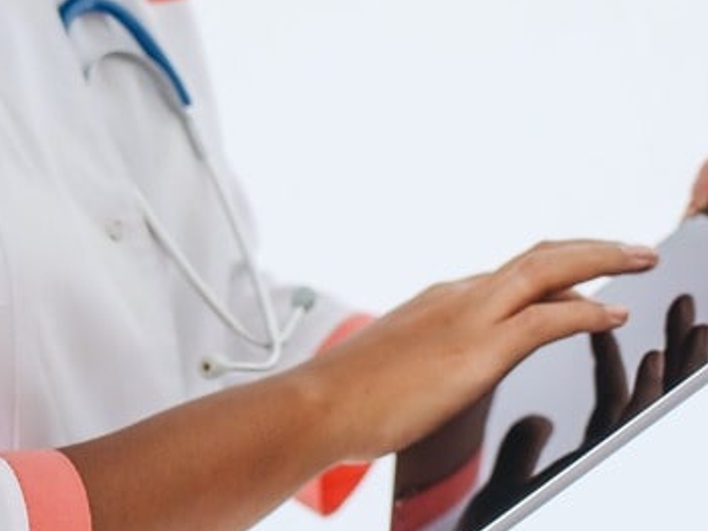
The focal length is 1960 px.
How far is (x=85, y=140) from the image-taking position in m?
1.00

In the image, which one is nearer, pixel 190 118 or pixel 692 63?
pixel 190 118

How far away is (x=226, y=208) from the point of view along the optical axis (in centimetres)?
110

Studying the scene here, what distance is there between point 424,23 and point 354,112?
101mm

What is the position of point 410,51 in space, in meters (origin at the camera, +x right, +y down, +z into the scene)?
(0.05, -0.18, 1.68)

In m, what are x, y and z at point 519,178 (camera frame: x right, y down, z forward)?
(0.14, -0.07, 1.67)

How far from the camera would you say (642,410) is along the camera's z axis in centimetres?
82

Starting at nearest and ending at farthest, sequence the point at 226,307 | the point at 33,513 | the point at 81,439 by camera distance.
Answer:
the point at 33,513 < the point at 81,439 < the point at 226,307

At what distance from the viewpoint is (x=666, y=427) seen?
159cm

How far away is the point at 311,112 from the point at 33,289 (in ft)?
2.81

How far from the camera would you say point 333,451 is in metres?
0.86

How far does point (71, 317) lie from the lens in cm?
92

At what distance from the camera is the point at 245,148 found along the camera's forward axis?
1755 mm

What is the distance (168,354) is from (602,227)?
0.70 meters

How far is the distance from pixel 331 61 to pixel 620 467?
42 cm

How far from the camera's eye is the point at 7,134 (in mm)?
918

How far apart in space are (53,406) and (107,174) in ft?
0.46

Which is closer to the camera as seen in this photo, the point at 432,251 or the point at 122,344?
the point at 122,344

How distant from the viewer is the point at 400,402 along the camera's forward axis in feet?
2.87

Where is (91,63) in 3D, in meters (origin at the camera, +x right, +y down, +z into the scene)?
(-0.14, -0.11, 1.04)

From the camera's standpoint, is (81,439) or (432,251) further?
(432,251)

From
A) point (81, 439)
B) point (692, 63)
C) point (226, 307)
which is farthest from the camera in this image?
point (692, 63)

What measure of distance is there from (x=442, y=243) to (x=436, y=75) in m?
0.15
